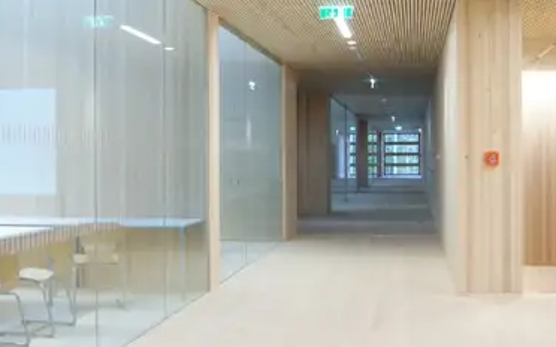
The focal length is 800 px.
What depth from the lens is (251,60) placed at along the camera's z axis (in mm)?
11107

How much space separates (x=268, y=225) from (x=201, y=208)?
3953mm

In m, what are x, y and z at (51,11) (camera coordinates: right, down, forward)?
(-1.39, -0.99, 4.85)

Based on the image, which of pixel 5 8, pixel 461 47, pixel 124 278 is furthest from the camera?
pixel 461 47

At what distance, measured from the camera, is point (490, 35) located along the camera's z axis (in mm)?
8170

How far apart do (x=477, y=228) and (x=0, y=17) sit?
18.1 feet

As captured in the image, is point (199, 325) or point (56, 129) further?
point (199, 325)

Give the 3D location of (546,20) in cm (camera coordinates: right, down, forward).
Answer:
(309, -177, 924)

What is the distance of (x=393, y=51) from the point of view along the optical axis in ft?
40.1

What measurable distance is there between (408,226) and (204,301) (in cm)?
857

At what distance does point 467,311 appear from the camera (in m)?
7.38

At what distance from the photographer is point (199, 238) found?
8.19 m

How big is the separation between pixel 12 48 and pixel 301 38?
6.49m

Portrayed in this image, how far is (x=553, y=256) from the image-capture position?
15.4 meters

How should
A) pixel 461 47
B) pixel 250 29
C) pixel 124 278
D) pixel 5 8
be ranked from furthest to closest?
pixel 250 29
pixel 461 47
pixel 124 278
pixel 5 8

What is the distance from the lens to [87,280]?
5.40 meters

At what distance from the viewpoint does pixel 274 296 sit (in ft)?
27.0

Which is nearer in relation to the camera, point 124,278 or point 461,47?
point 124,278

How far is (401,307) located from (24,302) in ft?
13.3

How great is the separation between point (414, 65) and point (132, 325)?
30.3 feet

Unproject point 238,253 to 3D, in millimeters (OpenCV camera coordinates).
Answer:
(-496, 998, 10020)

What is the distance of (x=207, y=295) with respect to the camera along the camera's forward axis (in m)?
8.28

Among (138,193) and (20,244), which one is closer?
(20,244)
